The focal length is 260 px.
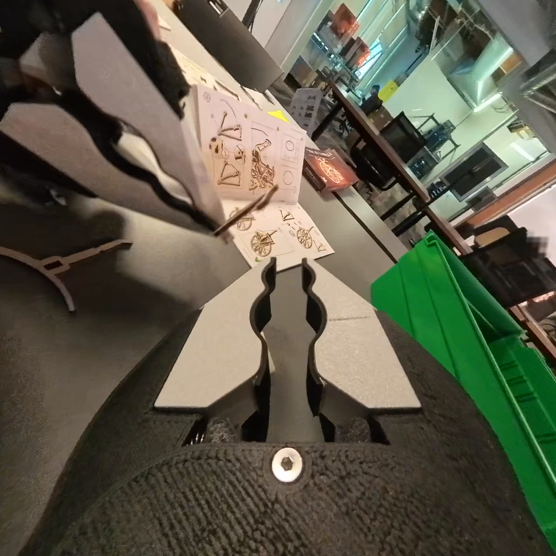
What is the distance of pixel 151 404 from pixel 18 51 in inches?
5.68

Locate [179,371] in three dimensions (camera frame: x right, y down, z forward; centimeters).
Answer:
(-2.7, 2.6, 7.4)

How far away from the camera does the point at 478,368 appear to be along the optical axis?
0.517ft

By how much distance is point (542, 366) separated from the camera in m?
0.299

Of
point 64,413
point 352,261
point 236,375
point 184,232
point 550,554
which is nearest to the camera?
point 550,554

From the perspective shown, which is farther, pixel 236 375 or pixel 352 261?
pixel 352 261

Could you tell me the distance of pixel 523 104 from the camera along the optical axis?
416.3cm

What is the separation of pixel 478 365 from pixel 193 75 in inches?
18.64

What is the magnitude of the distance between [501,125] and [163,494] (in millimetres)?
6795

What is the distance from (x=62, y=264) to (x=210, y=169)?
0.469ft

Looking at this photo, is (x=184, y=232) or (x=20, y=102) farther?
(x=184, y=232)

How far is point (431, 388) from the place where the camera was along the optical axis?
0.066 meters

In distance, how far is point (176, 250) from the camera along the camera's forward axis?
0.184 metres

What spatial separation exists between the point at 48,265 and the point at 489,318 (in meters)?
0.464

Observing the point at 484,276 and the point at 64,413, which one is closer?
the point at 64,413

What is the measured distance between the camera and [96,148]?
0.126 m

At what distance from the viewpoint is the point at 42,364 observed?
109 mm

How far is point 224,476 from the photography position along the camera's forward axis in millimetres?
48

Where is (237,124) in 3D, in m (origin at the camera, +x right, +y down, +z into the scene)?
(-0.037, -0.143, 0.249)

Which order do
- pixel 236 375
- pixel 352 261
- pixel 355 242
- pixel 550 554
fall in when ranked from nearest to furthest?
1. pixel 550 554
2. pixel 236 375
3. pixel 352 261
4. pixel 355 242

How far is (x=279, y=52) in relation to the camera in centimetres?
447.2

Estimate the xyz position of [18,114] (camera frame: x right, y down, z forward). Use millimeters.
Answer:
(-106, -67, 115)

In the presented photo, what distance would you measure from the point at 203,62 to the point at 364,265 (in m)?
0.423
